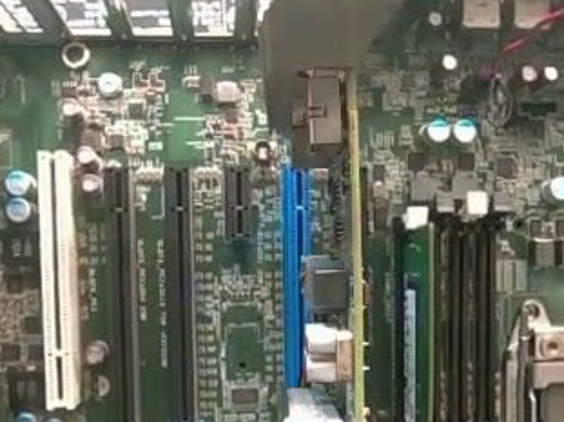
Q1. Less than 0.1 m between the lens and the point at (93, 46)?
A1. No.

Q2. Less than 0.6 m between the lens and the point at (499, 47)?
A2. Yes.

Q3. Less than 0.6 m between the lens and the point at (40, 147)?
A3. Yes.

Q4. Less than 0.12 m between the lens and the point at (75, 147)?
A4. No.

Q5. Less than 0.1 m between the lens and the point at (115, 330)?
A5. No.

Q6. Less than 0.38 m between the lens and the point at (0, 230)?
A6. Yes.

